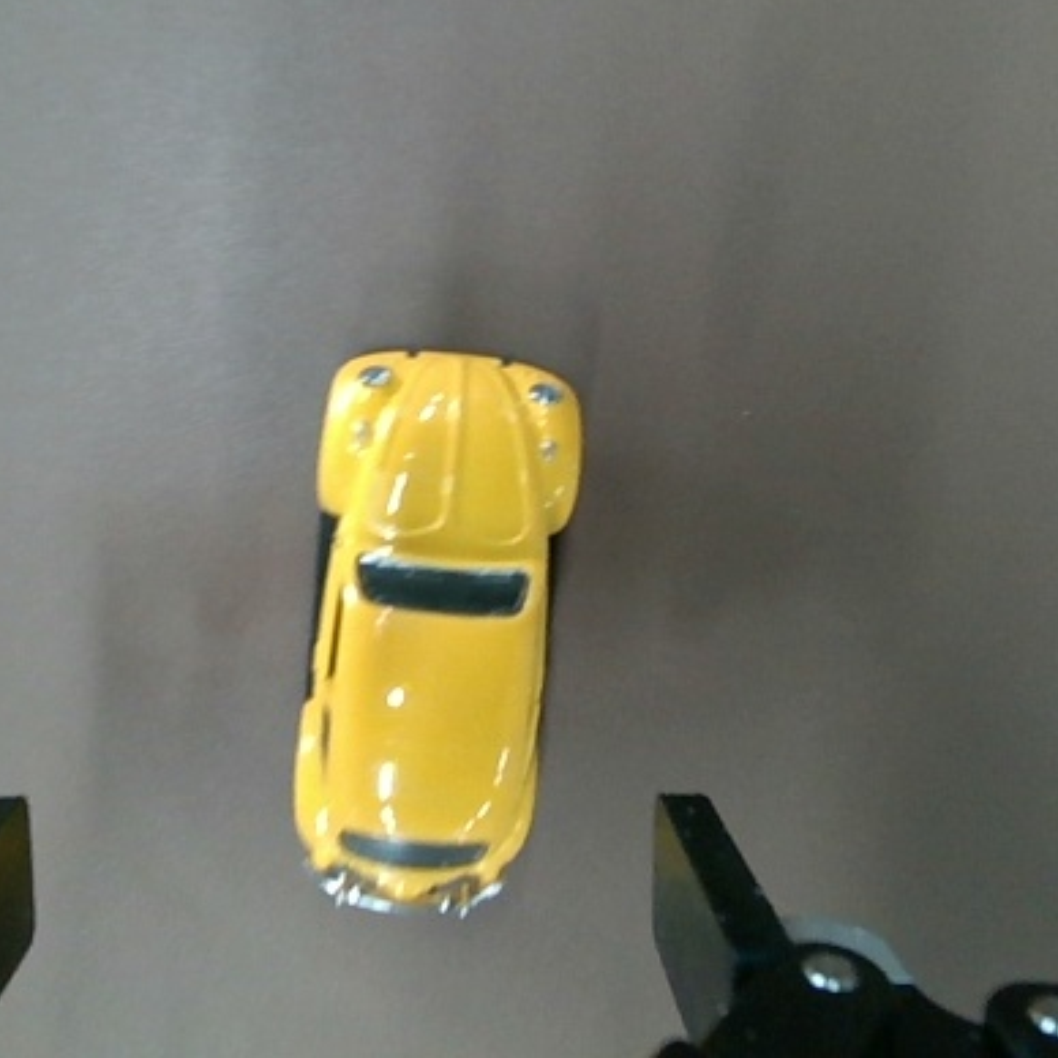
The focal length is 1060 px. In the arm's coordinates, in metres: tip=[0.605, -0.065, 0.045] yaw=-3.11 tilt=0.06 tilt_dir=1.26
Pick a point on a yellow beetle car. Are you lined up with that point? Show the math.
Yellow beetle car: pixel (448, 451)
Where the gripper would land: (354, 760)
Offset right in the picture ≈ 0.017 m
Offset up in the picture ≈ 0.052 m
Picture right, in the arm's axes = (cos(yaw), sin(yaw)) = (cos(-3.11), sin(-3.11)) = (-1.000, -0.032)
Picture up, in the arm's axes = (-sin(yaw), cos(yaw)) = (0.032, -1.000)
Move = offset right × picture right + offset up × picture up = 0.017 × (-1.000, -0.032) + 0.052 × (0.032, -1.000) = (-0.015, -0.053) m
Target = tip + move = (0.605, -0.065) + (-0.015, -0.053) = (0.590, -0.118) m
Distance to move = √((-0.015)² + (-0.053)²) = 0.055 m
Lined up (within 0.02 m)? 0.055 ≥ 0.02, so no
